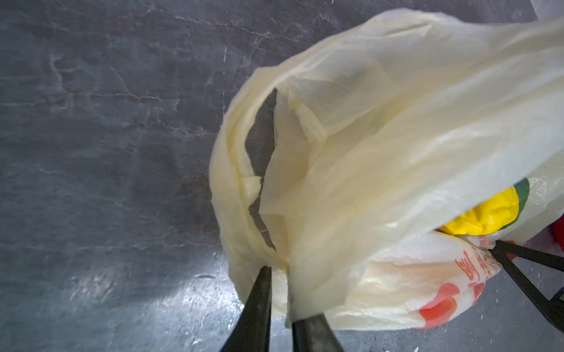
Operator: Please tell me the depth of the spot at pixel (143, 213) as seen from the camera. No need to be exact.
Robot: 10 cm.
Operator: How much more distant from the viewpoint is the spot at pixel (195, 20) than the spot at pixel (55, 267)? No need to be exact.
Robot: The gap is 2 cm.
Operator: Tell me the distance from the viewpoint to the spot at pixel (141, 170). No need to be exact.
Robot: It's about 10 cm away.
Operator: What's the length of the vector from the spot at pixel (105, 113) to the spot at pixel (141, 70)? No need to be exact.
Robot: About 3 cm, straight-line.
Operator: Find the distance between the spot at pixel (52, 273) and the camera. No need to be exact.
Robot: Around 9 cm.
